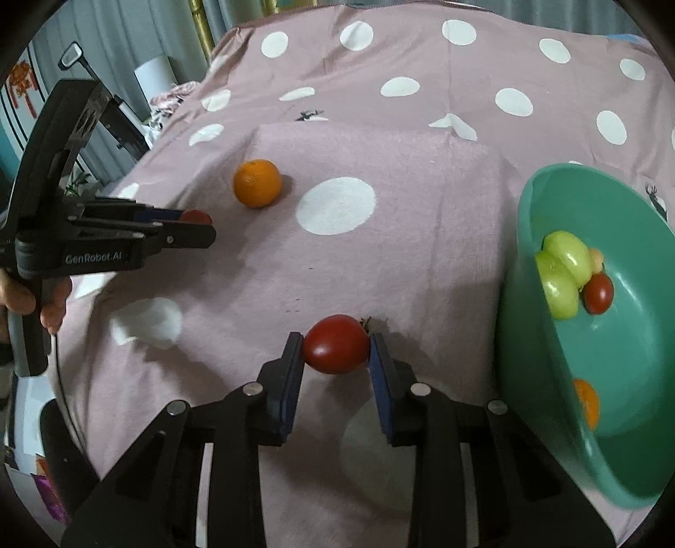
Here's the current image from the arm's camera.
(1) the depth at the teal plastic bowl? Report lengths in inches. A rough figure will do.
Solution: about 2in
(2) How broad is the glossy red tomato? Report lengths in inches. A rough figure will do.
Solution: about 1in
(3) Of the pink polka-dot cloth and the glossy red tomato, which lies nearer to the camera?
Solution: the glossy red tomato
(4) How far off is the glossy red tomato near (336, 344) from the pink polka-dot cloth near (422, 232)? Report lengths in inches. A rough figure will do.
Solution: about 4in
